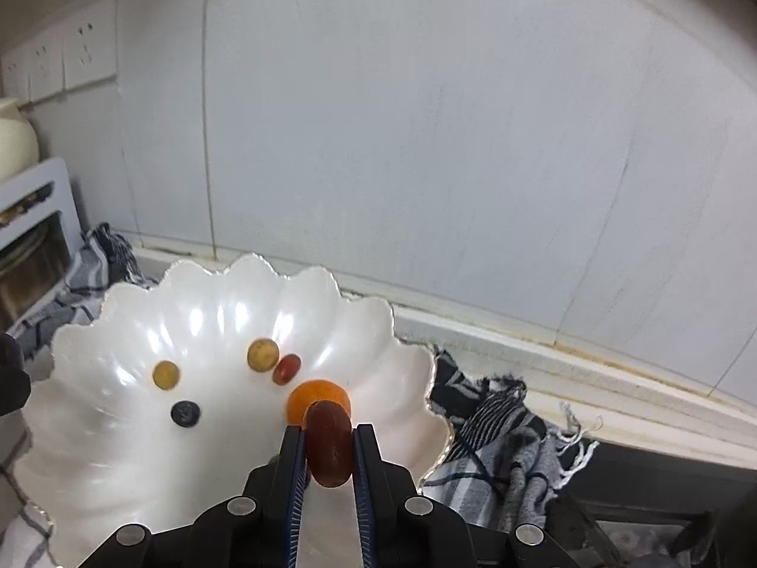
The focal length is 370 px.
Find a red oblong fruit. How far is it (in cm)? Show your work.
Pixel: (328, 427)
Endpoints: (327, 400), (329, 487)
Size in the image = √((329 − 327)² + (487 − 400)²) = 87 px
Real size ≈ 3.1 cm
Depth = focal length × real size / size in the image = 370 × 3.1 / 87 = 13.2 cm
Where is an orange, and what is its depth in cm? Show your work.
Pixel: (314, 390)
Endpoints: (286, 405), (347, 395)
Size in the image = √((347 − 286)² + (405 − 395)²) = 62 px
Real size ≈ 4.4 cm
Depth = focal length × real size / size in the image = 370 × 4.4 / 62 = 26.3 cm
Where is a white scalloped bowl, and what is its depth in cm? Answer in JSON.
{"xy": [108, 460], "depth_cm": 22.3}
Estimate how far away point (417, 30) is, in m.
0.180
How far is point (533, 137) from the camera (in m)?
0.203
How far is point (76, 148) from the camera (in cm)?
31.7
